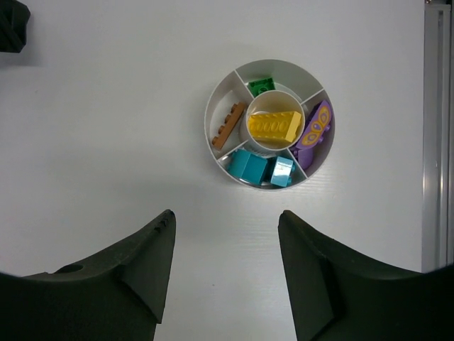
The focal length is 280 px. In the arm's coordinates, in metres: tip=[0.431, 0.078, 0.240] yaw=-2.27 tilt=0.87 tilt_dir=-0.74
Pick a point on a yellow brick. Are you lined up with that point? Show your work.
Yellow brick: pixel (274, 127)
Spot straight below the gripper: (221, 194)
Gap right in the image: about 0.057 m
Gap up in the image: about 0.077 m
Image right, in the arm's axes = (cos(yaw), sin(yaw)) = (cos(-2.27), sin(-2.27)) = (-0.644, -0.765)
Image up, in the arm's axes = (-sin(yaw), cos(yaw)) = (0.765, -0.644)
Move = gap right * image right + gap up * image up = 0.057 * (-0.644, -0.765) + 0.077 * (0.765, -0.644) = (0.022, -0.093) m
New position = tip + move = (0.431, 0.078) + (0.022, -0.093) = (0.453, -0.015) m
Length of the move = sqrt(0.022^2 + (-0.093)^2) = 0.096 m
Lined up (within 0.02 m)? 0.096 >= 0.02, so no
